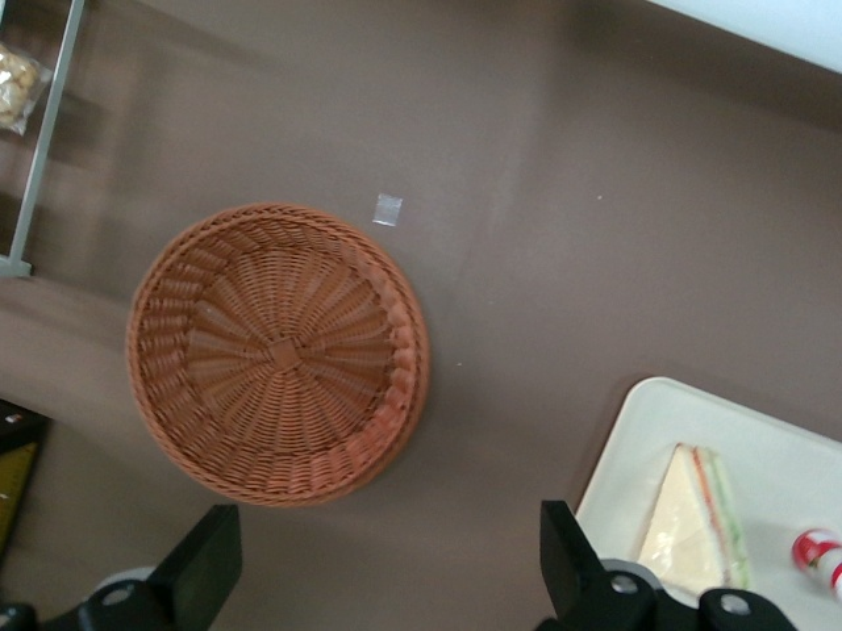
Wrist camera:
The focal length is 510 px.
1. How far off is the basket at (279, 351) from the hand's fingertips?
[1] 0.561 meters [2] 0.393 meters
2
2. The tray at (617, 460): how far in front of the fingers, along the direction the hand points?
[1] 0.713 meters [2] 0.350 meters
2
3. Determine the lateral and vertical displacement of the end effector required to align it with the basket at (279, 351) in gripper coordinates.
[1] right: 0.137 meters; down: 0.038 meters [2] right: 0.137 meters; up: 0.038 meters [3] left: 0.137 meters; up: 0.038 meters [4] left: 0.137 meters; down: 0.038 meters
4
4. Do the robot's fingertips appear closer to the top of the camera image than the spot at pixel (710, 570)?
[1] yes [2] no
1
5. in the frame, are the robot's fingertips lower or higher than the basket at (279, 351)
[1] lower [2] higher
1
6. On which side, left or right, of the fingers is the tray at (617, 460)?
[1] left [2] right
2
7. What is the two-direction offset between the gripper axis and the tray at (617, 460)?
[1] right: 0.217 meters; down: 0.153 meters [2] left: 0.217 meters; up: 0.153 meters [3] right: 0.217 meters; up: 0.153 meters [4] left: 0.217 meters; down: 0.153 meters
1
